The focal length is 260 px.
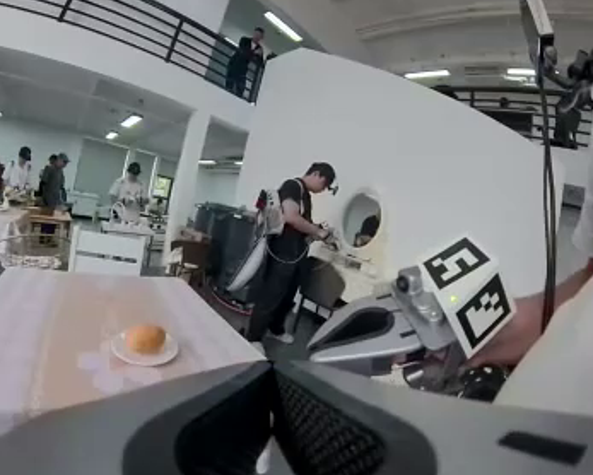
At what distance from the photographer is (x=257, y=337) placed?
206.4 cm

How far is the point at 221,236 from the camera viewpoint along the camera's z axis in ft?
9.767

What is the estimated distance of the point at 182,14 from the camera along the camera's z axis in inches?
104.53

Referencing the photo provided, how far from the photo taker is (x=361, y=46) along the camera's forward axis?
556.4 cm

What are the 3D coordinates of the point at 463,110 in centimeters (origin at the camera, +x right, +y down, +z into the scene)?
(165.3, -122.9, 216.3)

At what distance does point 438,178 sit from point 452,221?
42.7 centimetres

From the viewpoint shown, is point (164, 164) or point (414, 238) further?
point (164, 164)

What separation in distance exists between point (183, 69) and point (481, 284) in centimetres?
397.7

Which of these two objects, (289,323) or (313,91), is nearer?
(289,323)

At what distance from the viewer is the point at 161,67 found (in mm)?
2702

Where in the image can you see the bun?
(146,339)

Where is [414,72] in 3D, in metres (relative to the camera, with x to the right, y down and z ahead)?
(2.995, -4.072, 5.544)

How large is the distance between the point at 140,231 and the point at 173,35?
2.784 metres

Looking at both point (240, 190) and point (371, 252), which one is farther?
point (240, 190)

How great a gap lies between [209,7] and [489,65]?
5.953 metres

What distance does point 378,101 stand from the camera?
2680 millimetres

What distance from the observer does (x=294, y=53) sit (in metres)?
3.495

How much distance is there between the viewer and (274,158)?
3531mm
